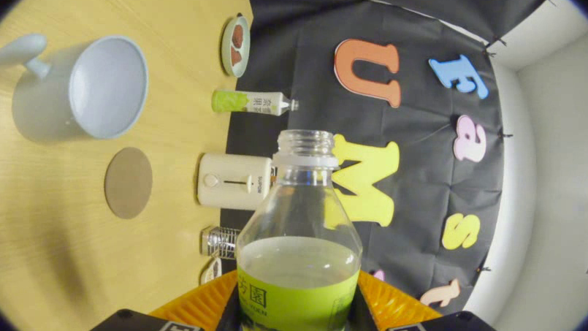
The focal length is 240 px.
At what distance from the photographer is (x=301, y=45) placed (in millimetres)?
848

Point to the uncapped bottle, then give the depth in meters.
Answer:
(298, 259), 0.088 meters

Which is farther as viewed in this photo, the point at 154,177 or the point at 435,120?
the point at 435,120

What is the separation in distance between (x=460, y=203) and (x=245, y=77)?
1.15 meters

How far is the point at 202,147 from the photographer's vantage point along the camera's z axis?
599 mm

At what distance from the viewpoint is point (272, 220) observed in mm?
99

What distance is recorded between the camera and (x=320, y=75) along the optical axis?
858 millimetres

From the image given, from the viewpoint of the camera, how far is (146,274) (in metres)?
0.33

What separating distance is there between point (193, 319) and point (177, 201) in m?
0.47

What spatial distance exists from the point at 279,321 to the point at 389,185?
2.946 feet

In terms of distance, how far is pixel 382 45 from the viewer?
0.89m

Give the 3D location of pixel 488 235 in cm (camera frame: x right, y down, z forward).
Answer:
(109.0, 43.6, 91.7)

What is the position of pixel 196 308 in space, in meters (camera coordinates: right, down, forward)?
(-0.046, 0.076, 0.083)

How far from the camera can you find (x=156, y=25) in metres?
0.27

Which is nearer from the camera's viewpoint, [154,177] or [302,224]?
[302,224]

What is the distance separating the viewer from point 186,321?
0.07 metres

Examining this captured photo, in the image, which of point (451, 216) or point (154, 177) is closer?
point (154, 177)

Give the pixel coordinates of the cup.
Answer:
(80,88)

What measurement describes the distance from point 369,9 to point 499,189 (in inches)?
51.18
